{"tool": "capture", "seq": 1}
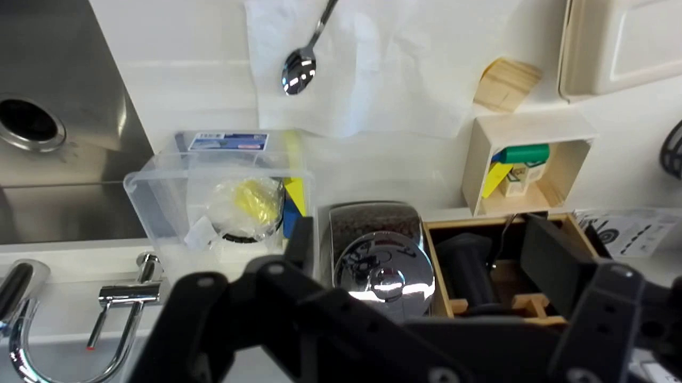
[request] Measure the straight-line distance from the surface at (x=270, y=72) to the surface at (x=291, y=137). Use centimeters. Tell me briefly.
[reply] About 8.3 cm, straight-line.
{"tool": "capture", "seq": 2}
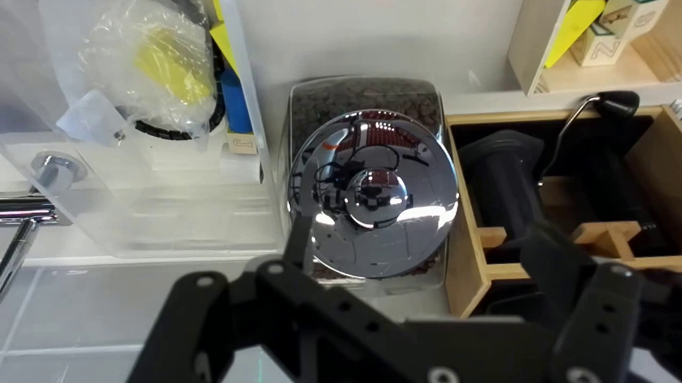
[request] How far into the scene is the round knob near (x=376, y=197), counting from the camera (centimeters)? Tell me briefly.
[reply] Around 28.2 cm.
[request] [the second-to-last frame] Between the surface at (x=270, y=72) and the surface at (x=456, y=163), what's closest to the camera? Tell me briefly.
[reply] the surface at (x=270, y=72)
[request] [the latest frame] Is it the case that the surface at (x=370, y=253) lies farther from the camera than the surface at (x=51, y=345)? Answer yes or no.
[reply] no
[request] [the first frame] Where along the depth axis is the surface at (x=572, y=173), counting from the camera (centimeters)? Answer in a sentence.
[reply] The depth is 52.7 cm.
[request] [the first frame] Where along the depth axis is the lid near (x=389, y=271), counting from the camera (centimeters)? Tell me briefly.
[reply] Somewhere near 48.7 cm.
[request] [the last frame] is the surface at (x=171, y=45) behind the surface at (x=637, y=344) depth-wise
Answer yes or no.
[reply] yes
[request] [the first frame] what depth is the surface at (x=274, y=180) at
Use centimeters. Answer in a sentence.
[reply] I'd say 54.2 cm.
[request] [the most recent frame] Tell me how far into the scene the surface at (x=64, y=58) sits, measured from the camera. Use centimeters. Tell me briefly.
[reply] Close to 32.9 cm.
